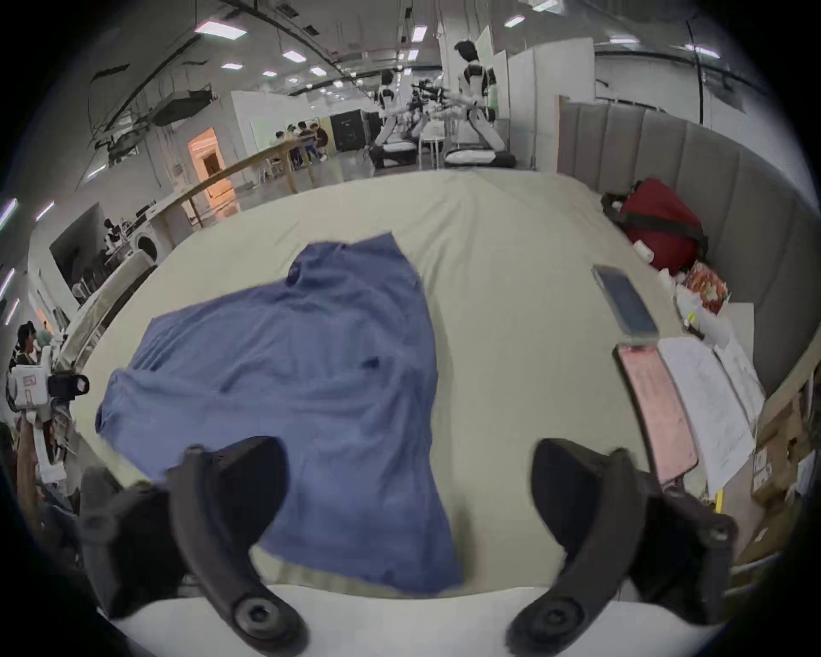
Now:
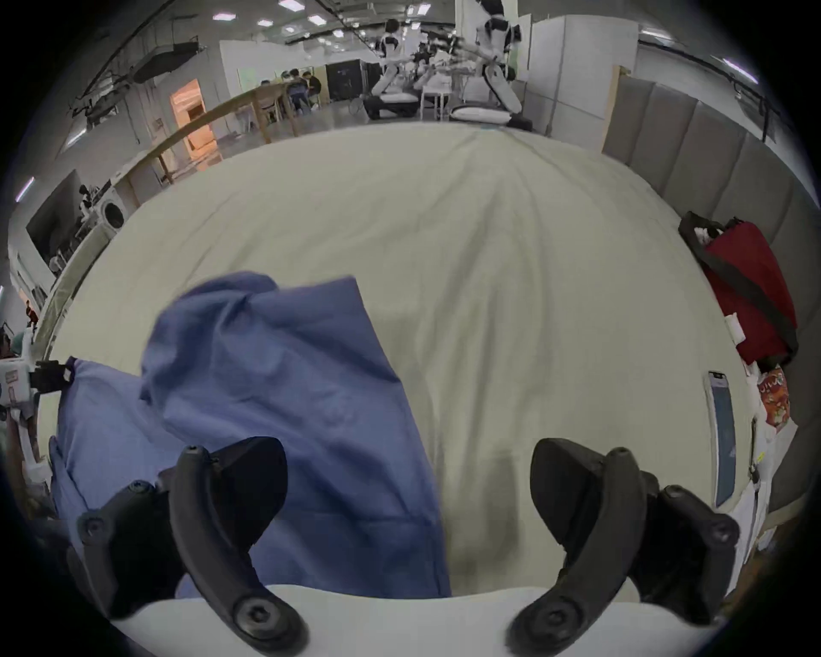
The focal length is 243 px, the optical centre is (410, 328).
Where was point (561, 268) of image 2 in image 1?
[483, 230]
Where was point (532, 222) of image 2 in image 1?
[473, 217]
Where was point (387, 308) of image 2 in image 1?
[405, 247]
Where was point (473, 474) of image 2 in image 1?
[439, 278]
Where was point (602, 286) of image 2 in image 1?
[506, 234]
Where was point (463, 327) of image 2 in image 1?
[434, 248]
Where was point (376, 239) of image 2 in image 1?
[398, 230]
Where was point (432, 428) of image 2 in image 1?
[423, 269]
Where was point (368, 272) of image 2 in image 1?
[397, 239]
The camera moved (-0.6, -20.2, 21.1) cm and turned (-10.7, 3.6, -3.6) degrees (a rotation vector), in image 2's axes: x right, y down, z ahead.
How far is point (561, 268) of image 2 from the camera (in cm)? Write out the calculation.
Match in image 1: (483, 230)
Lens distortion: too large to triangulate
Depth: about 18.3 cm
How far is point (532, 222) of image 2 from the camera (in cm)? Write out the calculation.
Match in image 1: (473, 217)
Lens distortion: too large to triangulate
Depth: about 22.1 cm
